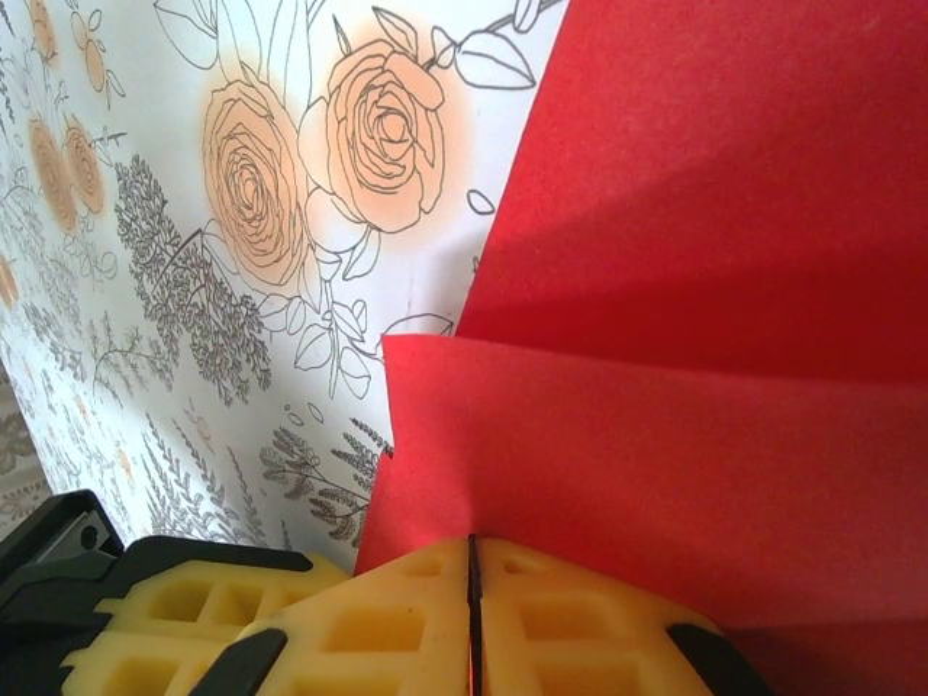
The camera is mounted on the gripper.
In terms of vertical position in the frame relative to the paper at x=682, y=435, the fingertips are further down.
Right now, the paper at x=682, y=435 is 4.6 cm from the gripper tips.
